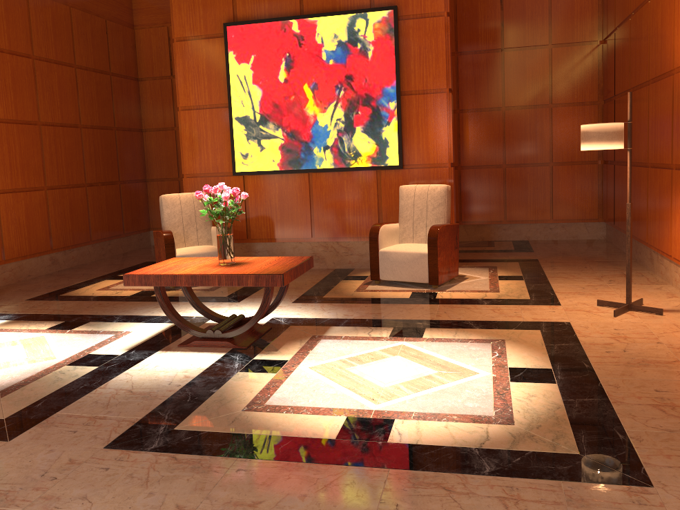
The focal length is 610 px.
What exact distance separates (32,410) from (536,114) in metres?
7.24

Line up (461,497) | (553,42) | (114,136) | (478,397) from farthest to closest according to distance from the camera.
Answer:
(114,136)
(553,42)
(478,397)
(461,497)

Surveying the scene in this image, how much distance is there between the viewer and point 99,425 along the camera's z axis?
3.07 meters

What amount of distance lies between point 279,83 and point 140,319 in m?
3.15

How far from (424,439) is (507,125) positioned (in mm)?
6601

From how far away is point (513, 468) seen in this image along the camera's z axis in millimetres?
2472

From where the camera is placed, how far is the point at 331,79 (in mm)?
6698

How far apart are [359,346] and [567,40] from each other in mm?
6079

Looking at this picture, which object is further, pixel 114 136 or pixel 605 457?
pixel 114 136

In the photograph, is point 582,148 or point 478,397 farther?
point 582,148

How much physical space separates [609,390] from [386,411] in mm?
1179

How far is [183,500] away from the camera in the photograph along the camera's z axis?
7.72 feet

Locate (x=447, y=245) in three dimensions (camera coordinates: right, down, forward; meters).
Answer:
(1.03, -0.09, 5.89)

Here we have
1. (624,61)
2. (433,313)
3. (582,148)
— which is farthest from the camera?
(624,61)

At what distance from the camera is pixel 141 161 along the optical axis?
384 inches

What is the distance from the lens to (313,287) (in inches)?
242

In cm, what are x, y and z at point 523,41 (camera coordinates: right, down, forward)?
(252, -294, 826)

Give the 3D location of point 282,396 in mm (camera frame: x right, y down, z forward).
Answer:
(-308, 760, 3332)

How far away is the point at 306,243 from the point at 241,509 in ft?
16.4

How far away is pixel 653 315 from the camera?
4574 millimetres

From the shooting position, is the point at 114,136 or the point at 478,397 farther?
the point at 114,136

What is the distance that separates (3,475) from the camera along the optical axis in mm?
2611

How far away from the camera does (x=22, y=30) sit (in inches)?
284
